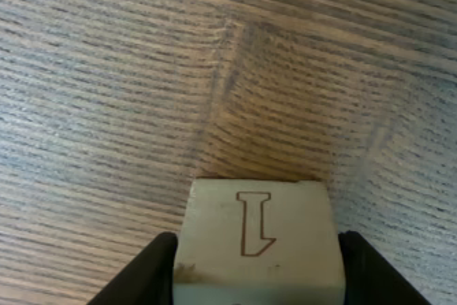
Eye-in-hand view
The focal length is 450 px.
* **estimated depth of the pale cube near (260, 248):** 8.3 centimeters.
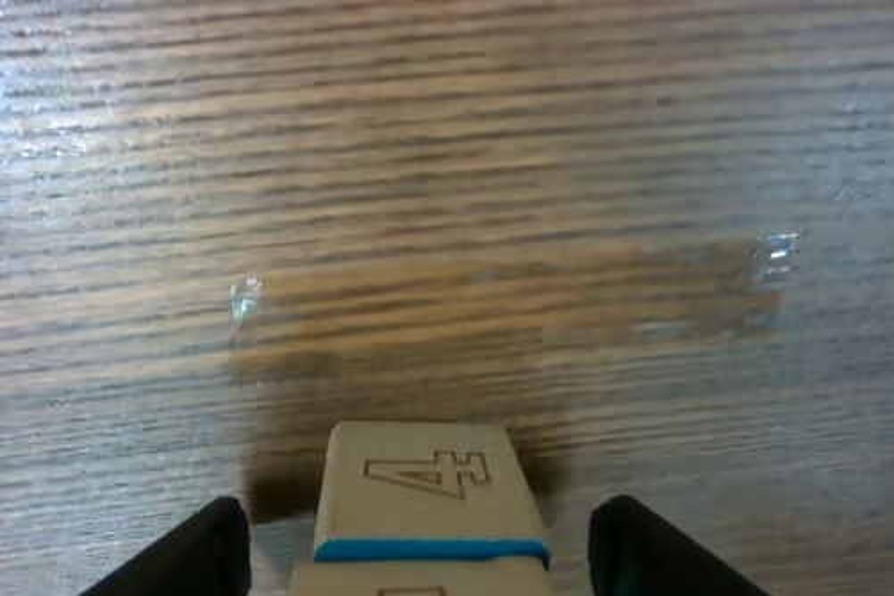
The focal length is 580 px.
* **estimated depth of the tower near (429, 468):** 8.7 centimeters.
